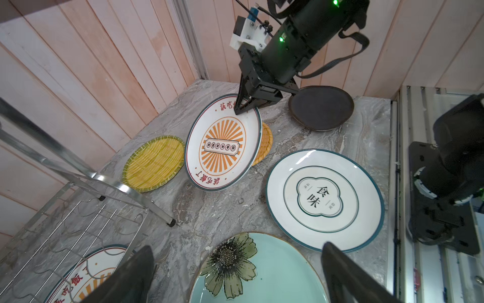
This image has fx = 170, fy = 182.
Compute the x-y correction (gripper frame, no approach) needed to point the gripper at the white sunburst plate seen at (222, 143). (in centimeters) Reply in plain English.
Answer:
It's 2.9 cm left and 3.9 cm down.
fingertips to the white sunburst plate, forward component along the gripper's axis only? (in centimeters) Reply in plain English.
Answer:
23.6 cm forward.
